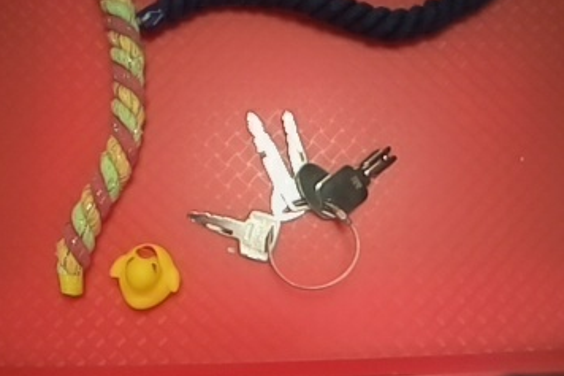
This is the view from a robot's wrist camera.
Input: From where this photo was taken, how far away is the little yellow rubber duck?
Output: 28.1 cm
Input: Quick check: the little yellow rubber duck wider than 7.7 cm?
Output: nope
